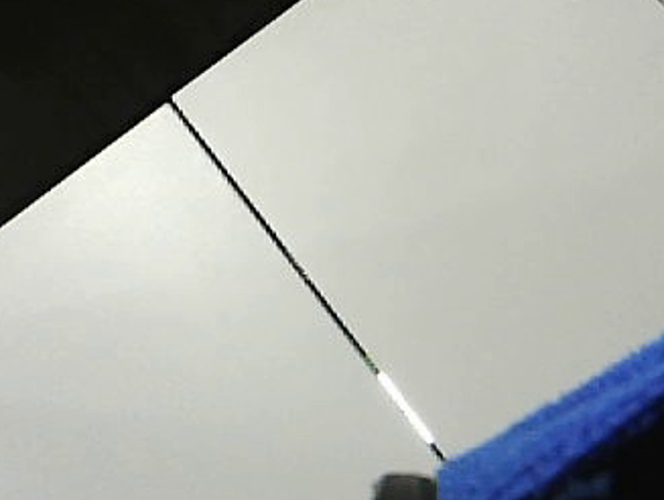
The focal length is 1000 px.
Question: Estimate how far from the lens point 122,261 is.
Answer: 95.6 centimetres.

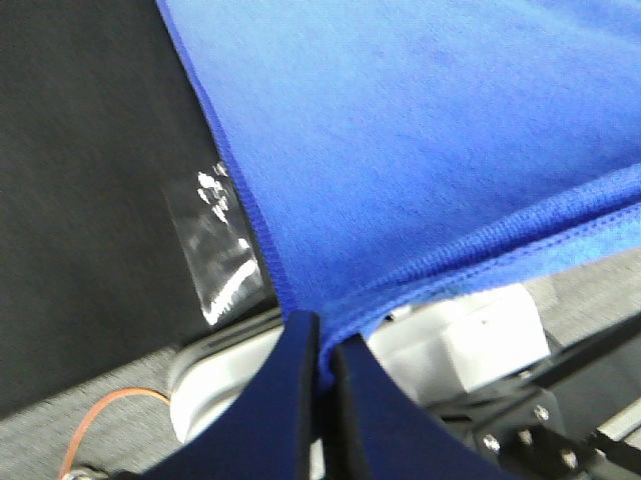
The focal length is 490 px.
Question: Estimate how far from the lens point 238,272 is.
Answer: 35.0 centimetres.

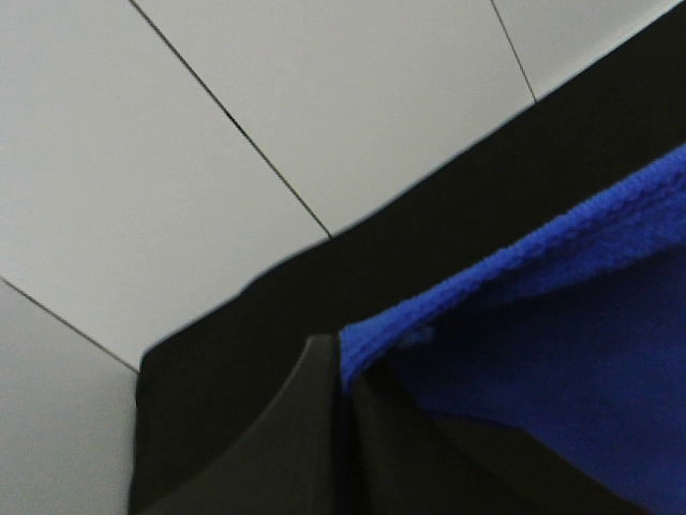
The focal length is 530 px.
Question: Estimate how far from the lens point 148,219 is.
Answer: 80.9 centimetres.

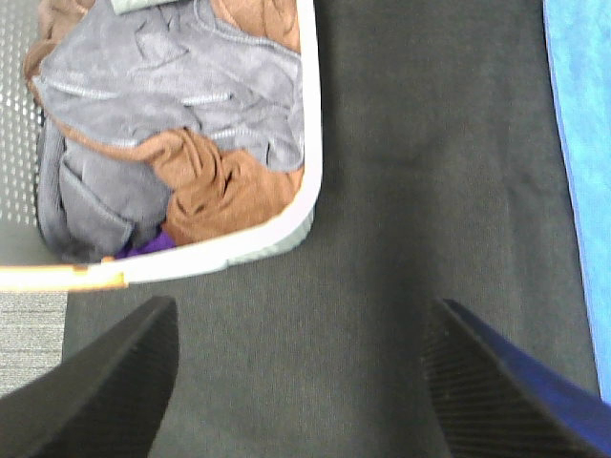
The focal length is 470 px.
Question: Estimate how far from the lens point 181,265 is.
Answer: 26.2 centimetres.

